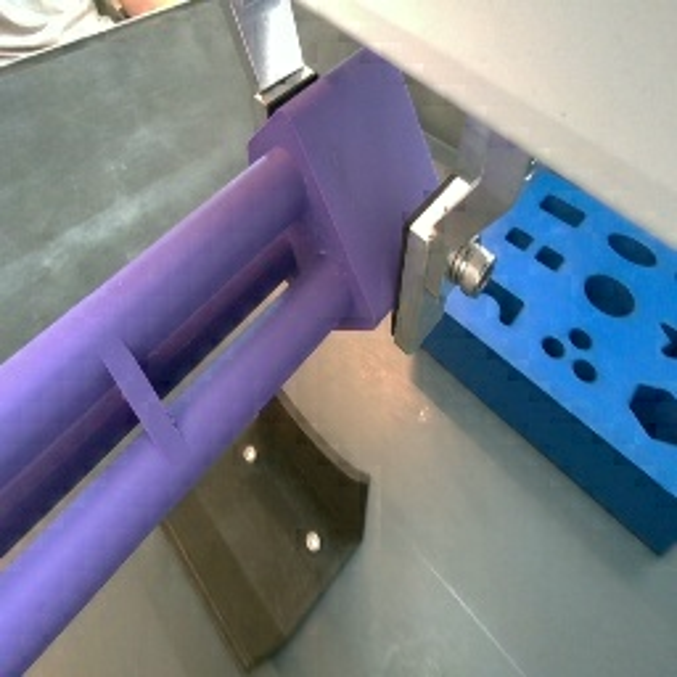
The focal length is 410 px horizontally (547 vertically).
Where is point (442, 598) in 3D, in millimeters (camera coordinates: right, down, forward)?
(79, 138, 289)

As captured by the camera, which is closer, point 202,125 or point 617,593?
point 617,593

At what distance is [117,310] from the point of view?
9.1 centimetres

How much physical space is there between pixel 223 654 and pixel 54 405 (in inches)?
9.35

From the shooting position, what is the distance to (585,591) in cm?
29.1

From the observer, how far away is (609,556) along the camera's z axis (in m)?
0.303

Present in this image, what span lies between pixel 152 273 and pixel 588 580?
33.4 centimetres

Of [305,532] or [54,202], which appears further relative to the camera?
[54,202]

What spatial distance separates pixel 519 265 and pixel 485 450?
0.141 metres

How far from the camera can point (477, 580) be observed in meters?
0.295

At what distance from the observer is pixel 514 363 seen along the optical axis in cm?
33.2

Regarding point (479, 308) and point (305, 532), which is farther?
point (479, 308)

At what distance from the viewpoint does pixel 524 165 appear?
0.299 feet

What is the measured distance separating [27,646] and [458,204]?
125 millimetres

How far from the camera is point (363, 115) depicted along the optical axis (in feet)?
0.409

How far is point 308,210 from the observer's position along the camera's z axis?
0.122 m

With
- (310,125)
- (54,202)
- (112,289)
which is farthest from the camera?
(54,202)

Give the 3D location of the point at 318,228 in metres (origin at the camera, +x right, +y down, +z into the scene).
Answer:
(-0.004, -0.024, 0.123)

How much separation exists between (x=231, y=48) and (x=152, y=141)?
137 millimetres

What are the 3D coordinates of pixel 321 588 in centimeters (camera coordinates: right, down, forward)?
(-0.7, 13.1, 28.7)

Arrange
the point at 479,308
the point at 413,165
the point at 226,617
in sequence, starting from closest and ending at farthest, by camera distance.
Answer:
the point at 413,165 < the point at 226,617 < the point at 479,308

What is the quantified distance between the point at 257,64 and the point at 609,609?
1.106ft

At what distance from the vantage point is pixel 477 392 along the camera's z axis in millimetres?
374
